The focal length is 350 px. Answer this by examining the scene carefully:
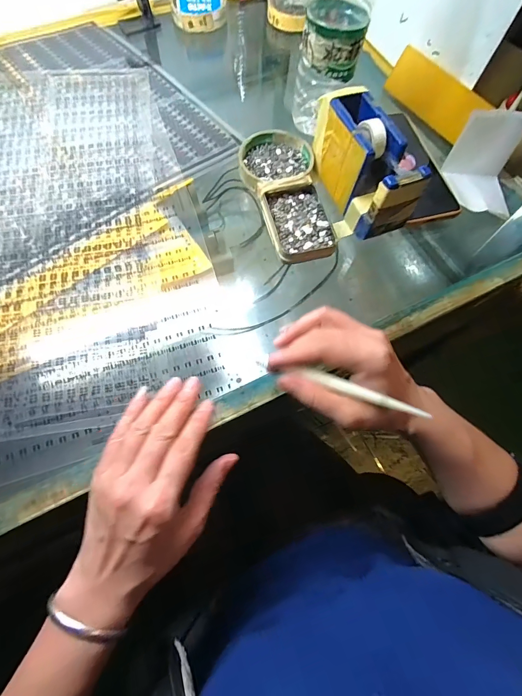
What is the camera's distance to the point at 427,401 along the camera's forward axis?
0.298 m

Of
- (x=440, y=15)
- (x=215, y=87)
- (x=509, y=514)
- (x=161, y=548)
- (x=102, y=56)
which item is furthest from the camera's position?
(x=215, y=87)

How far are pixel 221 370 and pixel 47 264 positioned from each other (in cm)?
20.2

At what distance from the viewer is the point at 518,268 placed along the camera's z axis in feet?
1.233

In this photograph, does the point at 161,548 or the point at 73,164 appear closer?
the point at 161,548

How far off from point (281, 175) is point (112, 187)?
0.187 metres

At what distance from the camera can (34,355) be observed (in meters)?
0.296

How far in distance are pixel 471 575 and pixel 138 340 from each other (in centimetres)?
29.6

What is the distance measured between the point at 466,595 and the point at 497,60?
0.559 metres

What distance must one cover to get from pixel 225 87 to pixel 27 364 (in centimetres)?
74.6

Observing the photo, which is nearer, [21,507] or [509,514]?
[21,507]

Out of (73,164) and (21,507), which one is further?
(73,164)

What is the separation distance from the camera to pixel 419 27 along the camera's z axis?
1.436 feet

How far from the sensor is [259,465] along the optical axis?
1.620 feet

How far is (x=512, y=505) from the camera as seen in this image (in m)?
0.308

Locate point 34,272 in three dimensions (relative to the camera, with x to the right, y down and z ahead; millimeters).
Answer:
(-217, -73, 326)

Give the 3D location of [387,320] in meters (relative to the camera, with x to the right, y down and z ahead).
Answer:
(0.121, -0.027, 0.339)

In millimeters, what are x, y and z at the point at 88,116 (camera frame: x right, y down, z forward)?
(-211, -282, 408)

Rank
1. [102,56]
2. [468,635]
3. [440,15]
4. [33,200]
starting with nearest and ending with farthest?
1. [468,635]
2. [33,200]
3. [440,15]
4. [102,56]

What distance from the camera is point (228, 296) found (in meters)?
0.327

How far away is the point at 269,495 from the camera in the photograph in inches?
19.11

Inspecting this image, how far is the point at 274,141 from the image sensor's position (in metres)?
0.405

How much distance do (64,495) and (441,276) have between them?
1.895 feet
